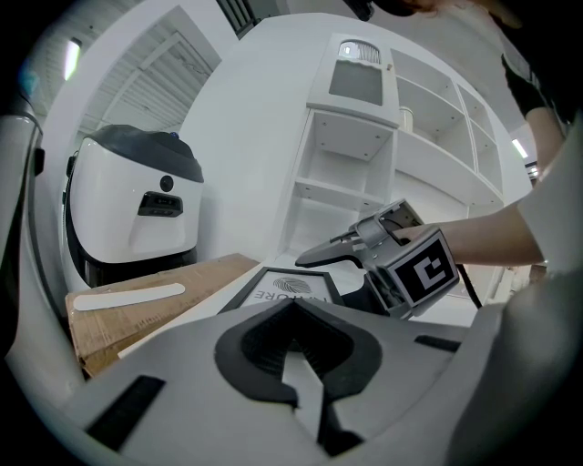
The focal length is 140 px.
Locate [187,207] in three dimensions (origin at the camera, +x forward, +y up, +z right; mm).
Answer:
(456, 95, -403)

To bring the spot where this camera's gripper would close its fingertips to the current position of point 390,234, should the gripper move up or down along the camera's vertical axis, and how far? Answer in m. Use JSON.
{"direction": "up", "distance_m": 0.051}

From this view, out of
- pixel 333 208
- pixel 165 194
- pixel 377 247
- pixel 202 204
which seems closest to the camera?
pixel 377 247

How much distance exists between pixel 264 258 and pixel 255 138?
2.132 ft

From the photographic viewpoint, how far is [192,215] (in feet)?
1.634

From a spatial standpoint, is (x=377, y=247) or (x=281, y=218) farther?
(x=281, y=218)

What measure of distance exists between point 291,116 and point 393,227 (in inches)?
31.17

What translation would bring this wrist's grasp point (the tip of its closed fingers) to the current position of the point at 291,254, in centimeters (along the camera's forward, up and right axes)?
(37.6, -2.5, -0.8)

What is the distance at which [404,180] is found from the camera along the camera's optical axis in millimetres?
521

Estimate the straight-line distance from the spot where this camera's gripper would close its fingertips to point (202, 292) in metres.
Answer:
0.286

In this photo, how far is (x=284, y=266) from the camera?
36.7cm

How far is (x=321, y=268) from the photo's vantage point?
0.411 m

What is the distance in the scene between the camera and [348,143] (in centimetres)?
45.0

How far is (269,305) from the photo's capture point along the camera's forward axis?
0.095m

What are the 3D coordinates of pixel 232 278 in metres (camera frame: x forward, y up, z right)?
(0.386, -0.141, -0.176)

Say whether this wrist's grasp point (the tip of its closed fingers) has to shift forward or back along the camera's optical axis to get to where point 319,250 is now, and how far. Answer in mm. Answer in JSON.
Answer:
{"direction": "forward", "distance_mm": 73}

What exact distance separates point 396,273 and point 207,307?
0.215 meters

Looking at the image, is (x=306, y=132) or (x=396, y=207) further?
(x=306, y=132)

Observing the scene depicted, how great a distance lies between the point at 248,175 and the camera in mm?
675

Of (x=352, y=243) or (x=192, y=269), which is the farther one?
(x=192, y=269)

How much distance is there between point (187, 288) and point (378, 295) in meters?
0.369

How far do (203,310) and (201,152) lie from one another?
1.000 metres

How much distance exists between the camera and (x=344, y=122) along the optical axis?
1.145 feet

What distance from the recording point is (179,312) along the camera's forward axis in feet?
0.640

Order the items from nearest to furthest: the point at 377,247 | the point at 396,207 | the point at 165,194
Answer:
1. the point at 377,247
2. the point at 396,207
3. the point at 165,194

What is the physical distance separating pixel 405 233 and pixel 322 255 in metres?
0.104

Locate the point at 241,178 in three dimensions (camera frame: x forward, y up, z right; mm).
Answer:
(684, 287, -262)
